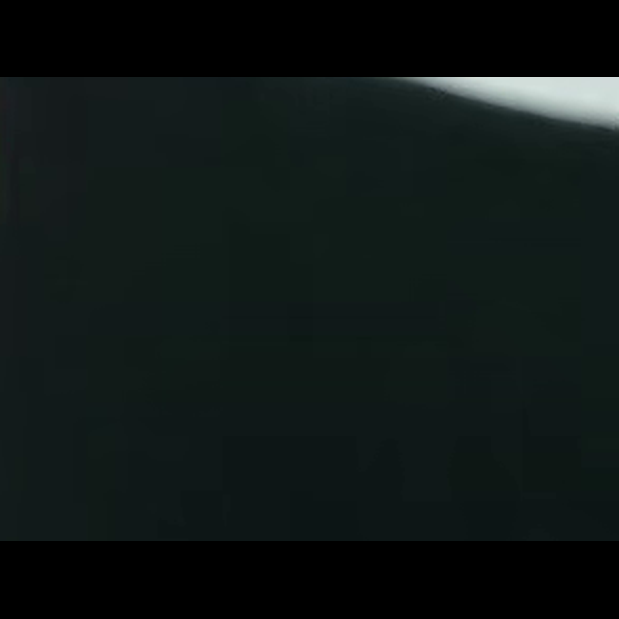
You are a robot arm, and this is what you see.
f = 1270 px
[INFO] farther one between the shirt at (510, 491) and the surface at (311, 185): the surface at (311, 185)
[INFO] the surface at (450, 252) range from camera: 0.367 m
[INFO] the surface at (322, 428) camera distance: 0.304 m
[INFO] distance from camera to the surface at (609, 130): 0.442 m
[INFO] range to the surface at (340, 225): 0.358 m
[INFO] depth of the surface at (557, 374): 0.346 m
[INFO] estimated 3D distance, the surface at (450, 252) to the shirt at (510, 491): 0.084 m
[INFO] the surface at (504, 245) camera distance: 0.378 m
